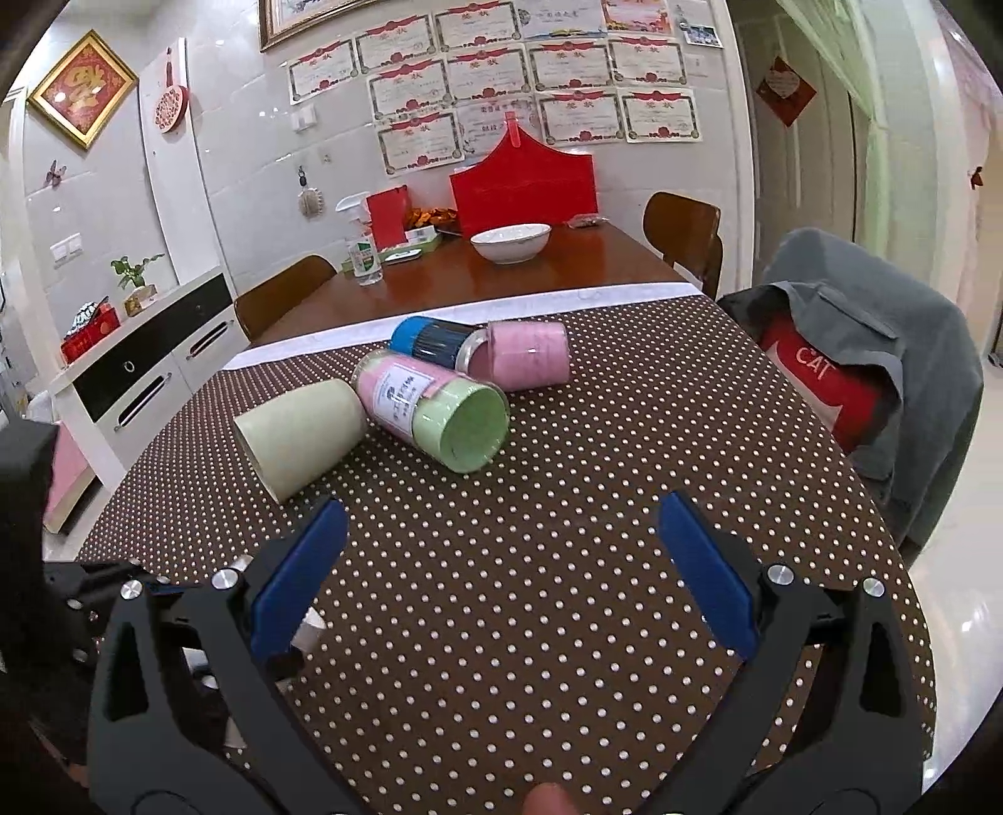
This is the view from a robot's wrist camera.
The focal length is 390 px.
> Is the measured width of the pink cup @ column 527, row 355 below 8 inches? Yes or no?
Yes
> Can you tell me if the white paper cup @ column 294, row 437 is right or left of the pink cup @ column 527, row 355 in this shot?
Left
